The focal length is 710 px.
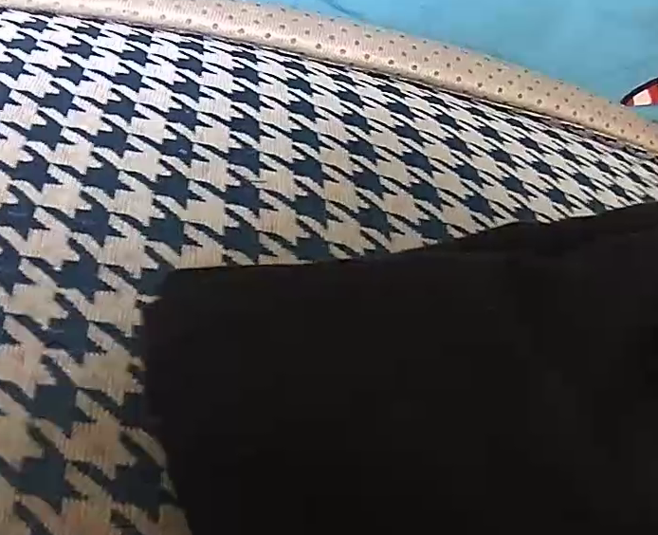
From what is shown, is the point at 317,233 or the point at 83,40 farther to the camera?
the point at 83,40

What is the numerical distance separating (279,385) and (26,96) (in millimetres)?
168

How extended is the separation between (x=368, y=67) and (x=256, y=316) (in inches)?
8.87

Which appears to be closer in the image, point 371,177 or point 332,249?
point 332,249

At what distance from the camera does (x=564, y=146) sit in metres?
0.374

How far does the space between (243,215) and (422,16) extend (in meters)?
0.206

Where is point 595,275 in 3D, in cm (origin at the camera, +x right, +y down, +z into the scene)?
(7.8, 0.0, 19.7)

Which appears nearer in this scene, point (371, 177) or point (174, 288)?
point (174, 288)

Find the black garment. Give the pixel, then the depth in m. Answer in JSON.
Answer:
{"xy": [455, 429], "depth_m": 0.163}

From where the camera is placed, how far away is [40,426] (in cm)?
16.8

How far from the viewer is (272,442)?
158mm

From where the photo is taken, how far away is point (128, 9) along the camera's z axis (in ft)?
1.053

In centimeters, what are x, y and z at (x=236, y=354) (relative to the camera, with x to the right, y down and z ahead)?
(-2.2, 2.1, 16.7)

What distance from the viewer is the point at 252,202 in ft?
0.817

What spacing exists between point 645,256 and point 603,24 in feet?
0.870

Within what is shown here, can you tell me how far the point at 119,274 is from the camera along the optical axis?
0.208 meters

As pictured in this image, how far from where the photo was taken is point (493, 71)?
39.1cm

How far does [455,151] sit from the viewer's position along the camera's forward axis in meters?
0.323
